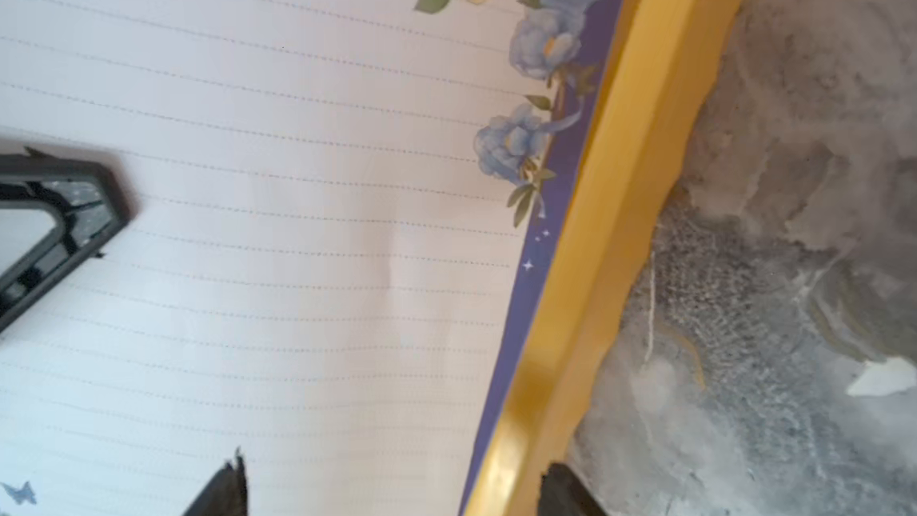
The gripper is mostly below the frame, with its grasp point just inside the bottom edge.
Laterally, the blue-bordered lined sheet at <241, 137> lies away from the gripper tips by 3.8 cm left.
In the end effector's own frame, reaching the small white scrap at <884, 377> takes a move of 10.3 cm right, 0.4 cm up and 2.4 cm forward.
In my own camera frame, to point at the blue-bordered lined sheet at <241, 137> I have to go up.
